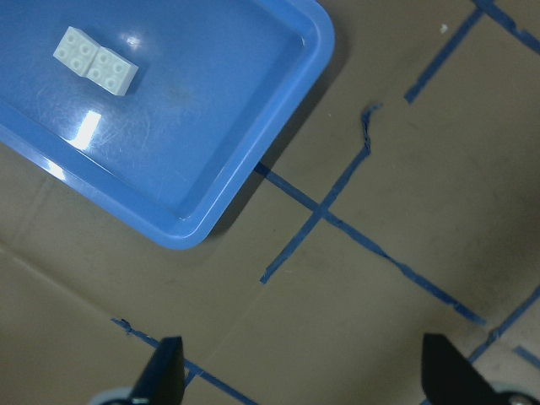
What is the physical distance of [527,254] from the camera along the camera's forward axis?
399mm

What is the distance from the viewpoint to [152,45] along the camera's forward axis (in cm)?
37.2

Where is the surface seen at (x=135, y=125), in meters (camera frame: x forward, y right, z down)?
(0.392, -0.136, -0.077)

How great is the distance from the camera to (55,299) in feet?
1.462

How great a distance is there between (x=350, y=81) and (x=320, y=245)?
0.166 m

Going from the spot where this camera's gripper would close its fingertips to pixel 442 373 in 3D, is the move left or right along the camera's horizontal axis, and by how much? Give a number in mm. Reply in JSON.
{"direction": "right", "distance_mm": 44}

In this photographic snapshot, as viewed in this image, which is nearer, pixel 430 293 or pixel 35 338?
pixel 430 293

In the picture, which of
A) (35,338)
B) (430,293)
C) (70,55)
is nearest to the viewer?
(70,55)

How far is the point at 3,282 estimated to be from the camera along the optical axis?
17.50 inches

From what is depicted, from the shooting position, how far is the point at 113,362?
0.461 meters

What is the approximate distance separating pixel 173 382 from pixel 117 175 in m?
0.315

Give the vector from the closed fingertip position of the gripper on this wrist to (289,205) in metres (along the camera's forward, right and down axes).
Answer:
(0.241, 0.007, -0.055)

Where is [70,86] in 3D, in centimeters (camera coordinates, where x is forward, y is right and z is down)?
(38.7, -19.9, -11.5)

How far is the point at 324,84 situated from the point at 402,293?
0.758 feet

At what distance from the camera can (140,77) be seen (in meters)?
0.380

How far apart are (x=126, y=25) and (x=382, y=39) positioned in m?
0.239

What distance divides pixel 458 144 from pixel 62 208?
1.343ft

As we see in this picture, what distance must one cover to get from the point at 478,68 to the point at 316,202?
0.634 ft

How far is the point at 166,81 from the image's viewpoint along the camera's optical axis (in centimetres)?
37.9

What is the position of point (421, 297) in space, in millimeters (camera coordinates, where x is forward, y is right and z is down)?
(417, 159, 101)

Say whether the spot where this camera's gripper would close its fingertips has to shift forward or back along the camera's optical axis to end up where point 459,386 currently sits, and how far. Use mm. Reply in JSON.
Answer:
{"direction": "back", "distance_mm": 44}

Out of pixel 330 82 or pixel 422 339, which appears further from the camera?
pixel 422 339

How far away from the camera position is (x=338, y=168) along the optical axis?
0.389 m

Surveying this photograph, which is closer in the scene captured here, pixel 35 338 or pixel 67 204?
pixel 67 204

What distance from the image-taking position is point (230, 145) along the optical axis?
1.278 feet

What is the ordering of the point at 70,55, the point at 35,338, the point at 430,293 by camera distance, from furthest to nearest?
the point at 35,338 → the point at 430,293 → the point at 70,55

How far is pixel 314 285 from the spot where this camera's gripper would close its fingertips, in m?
0.266
